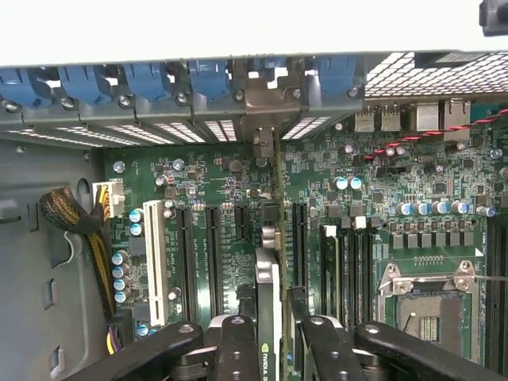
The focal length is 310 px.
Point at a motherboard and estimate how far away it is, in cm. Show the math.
Position in the image: (382, 214)
Opposite edges: (112, 250), (486, 241)
Apparent size = sqrt((486 - 112)^2 + (250 - 241)^2) = 374 px
Real size ≈ 27.4 cm
Depth = focal length * real size / apparent size = 310 * 27.4 / 374 = 22.7 cm
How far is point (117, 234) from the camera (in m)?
0.222
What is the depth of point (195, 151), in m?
0.221
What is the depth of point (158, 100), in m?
0.108
